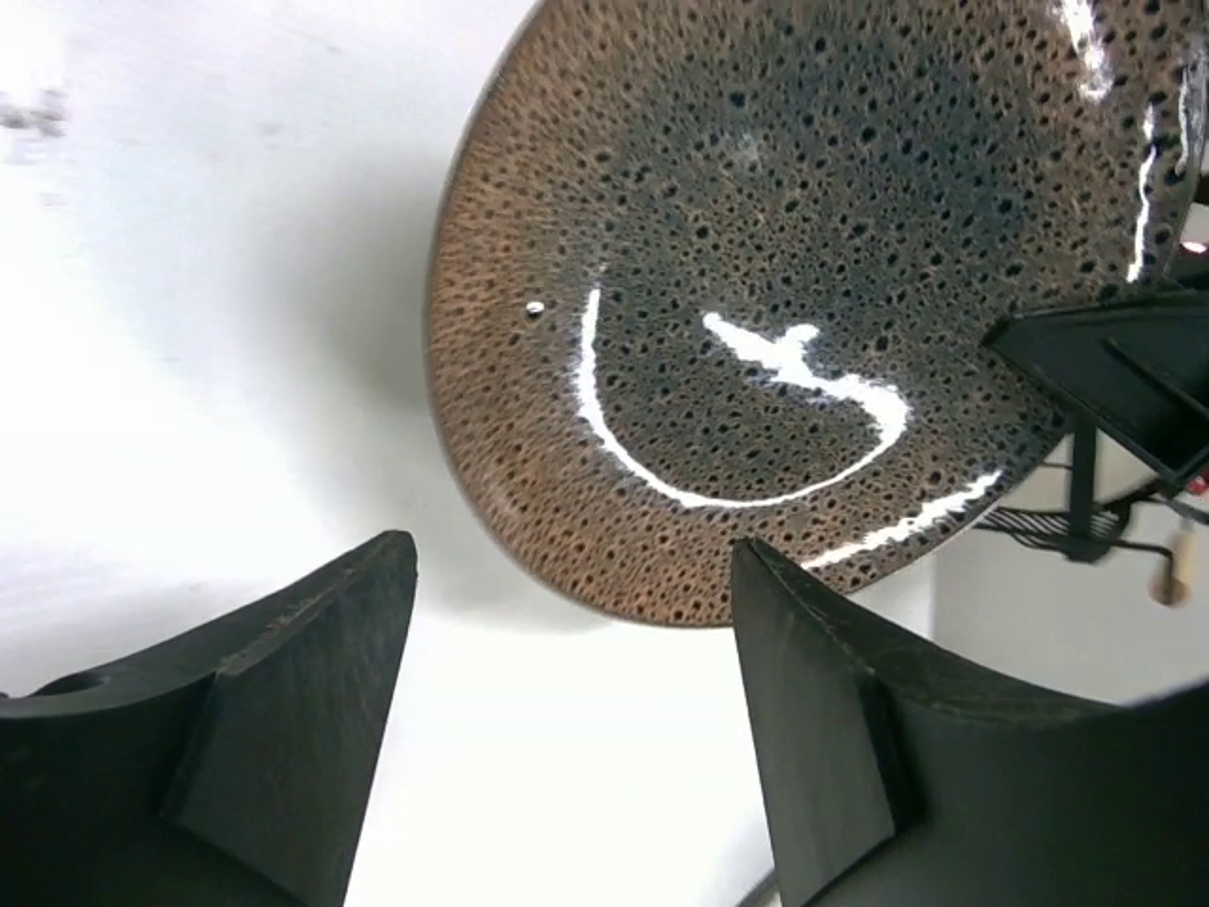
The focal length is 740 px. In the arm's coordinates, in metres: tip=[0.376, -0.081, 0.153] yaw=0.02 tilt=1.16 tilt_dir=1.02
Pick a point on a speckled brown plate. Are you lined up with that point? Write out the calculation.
Speckled brown plate: at (741, 227)
Going straight down, the gripper lands at: (255, 515)
Error right in the image ~ 0.082 m
Error up in the image ~ 0.085 m
Image right, in the arm's axes = (cos(yaw), sin(yaw)) = (cos(0.02), sin(0.02)) = (1.000, 0.020)
Image up, in the arm's axes = (-sin(yaw), cos(yaw)) = (-0.020, 1.000)
Move = error right * image right + error up * image up = 0.082 * (1.000, 0.020) + 0.085 * (-0.020, 1.000) = (0.080, 0.087) m
New position = tip + move = (0.376, -0.081) + (0.080, 0.087) = (0.456, 0.006) m
Distance to move = sqrt(0.080**2 + 0.087**2) = 0.118 m
Lined up (within 0.02 m)? 0.118 >= 0.02, so no
